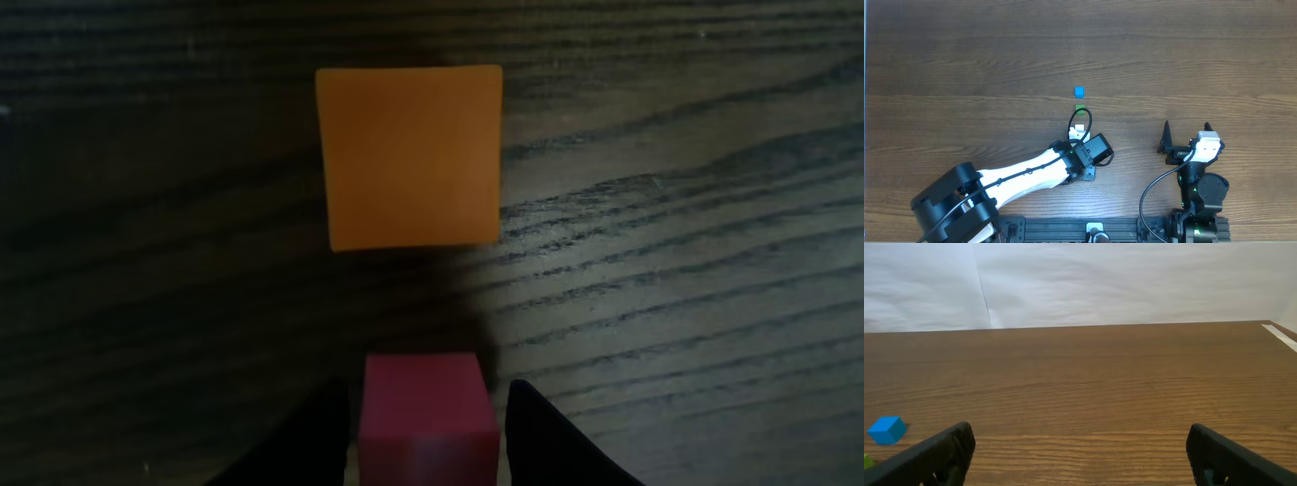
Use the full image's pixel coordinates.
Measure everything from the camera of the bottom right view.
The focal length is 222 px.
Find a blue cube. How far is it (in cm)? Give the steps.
Location: (888, 430)
Edge pixels: (879, 419), (897, 441)
Span in the image = sqrt((897 - 879)**2 + (441 - 419)**2) = 28 px
Physical span ~ 4.1 cm
Depth = focal length * physical span / span in the image = 222 * 4.1 / 28 = 32.5 cm
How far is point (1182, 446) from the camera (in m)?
0.29
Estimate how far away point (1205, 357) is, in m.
0.48
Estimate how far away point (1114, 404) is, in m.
0.37
